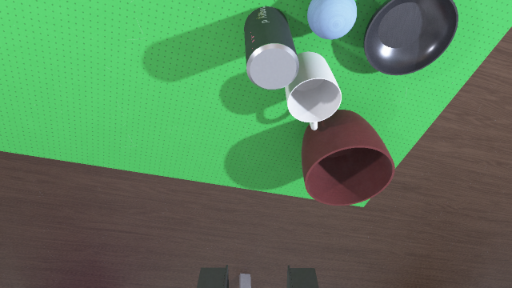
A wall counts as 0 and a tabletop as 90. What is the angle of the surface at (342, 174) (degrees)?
9°
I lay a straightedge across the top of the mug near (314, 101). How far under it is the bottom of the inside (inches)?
3.2 inches
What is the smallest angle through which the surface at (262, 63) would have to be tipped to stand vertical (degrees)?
90°
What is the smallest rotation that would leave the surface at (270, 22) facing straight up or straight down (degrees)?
90°
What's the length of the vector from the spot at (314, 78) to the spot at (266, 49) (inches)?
4.2 inches
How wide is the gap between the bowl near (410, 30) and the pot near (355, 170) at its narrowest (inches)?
3.6 inches
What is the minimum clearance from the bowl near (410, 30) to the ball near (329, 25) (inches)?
1.0 inches
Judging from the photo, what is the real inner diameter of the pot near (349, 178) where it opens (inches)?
5.7 inches
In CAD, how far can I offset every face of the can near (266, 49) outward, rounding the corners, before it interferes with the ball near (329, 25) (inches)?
1.1 inches
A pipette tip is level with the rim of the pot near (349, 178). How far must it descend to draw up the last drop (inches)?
4.3 inches
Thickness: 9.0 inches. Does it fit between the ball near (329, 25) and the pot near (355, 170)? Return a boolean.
False
